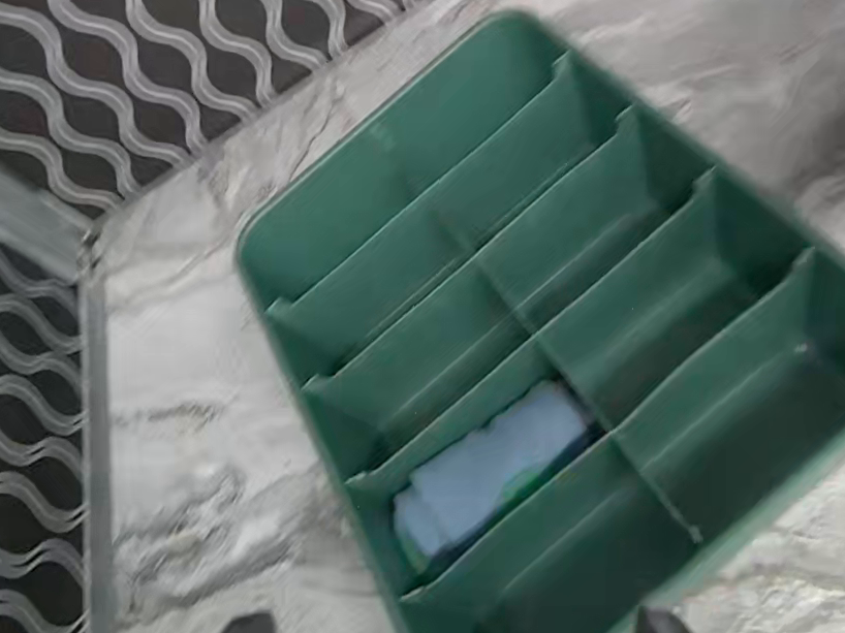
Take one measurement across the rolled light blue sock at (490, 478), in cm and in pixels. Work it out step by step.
Real size ≈ 3.8 cm
Opposite edges: (459, 441), (512, 504)
Size in the image = √((512 − 459)² + (504 − 441)²) = 82 px
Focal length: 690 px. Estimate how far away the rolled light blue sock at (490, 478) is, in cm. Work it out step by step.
Distance from the camera = focal length × real size ÷ size in the image = 690 × 3.8 ÷ 82 = 32.0 cm
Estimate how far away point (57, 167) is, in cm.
64.1
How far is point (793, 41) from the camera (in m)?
0.440
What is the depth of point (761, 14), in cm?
46.0
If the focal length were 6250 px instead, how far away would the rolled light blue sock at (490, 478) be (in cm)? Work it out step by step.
Distance from the camera = focal length × real size ÷ size in the image = 6250 × 3.8 ÷ 82 = 289.6 cm
